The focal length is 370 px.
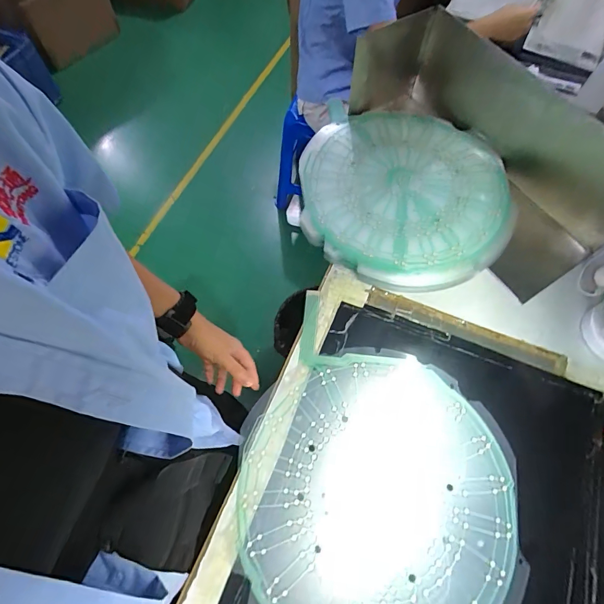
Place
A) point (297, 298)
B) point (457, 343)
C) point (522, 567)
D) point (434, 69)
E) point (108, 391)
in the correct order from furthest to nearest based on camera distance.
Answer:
point (297, 298) > point (434, 69) > point (457, 343) > point (522, 567) > point (108, 391)

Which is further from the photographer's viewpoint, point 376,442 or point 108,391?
point 376,442

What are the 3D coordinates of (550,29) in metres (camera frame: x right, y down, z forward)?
(0.591, -0.648, 0.884)

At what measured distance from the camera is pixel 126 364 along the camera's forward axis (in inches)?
7.87

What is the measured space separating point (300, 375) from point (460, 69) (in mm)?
658

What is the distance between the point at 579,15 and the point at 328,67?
2.046 feet

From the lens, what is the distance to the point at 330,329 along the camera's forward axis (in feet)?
1.861

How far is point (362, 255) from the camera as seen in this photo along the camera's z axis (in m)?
0.595

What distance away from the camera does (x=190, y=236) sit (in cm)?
209.9

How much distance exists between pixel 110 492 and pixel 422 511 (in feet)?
1.197

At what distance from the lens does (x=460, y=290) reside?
0.590m

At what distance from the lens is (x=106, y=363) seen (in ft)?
0.641

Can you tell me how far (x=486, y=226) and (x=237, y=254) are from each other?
1465 mm

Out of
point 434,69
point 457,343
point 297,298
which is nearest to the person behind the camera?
point 457,343

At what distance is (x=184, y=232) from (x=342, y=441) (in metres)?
1.864

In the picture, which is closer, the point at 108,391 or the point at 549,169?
the point at 108,391

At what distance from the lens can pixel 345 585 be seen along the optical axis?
0.428m

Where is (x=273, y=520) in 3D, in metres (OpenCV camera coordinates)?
(-0.035, 0.267, 0.454)

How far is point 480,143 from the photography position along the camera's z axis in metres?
0.670

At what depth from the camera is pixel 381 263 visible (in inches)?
23.29

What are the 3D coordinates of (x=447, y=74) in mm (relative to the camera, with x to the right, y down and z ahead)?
(289, -452, 740)

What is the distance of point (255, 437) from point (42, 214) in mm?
372

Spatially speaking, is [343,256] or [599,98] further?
[599,98]
